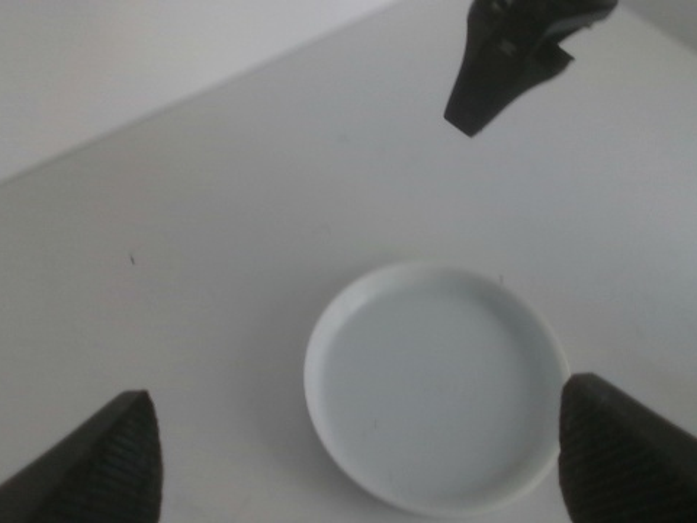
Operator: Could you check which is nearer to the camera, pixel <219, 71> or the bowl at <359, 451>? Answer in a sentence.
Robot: Checking pixel <219, 71> against the bowl at <359, 451>, the one with less depth is the bowl at <359, 451>.
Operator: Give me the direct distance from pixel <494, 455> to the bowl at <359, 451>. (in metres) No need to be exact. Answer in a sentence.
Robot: Going straight from pixel <494, 455> to the bowl at <359, 451> covers 0.09 metres.
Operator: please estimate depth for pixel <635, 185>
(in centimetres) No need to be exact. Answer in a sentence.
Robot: Relative to the camera, pixel <635, 185> sits at a depth of 64 centimetres.
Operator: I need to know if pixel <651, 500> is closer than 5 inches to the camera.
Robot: yes
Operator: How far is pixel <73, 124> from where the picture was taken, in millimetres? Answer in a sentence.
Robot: Pixel <73, 124> is at a depth of 603 millimetres.
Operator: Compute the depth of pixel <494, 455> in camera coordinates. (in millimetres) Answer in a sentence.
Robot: Pixel <494, 455> sits 463 millimetres from the camera.
